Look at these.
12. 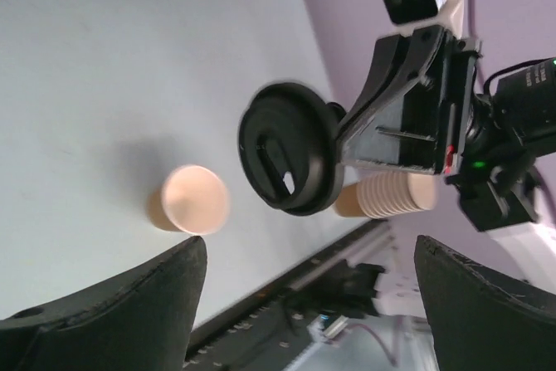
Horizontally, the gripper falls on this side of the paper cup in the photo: right
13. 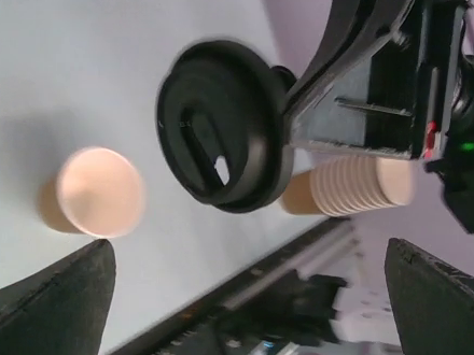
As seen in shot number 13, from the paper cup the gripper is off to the right.
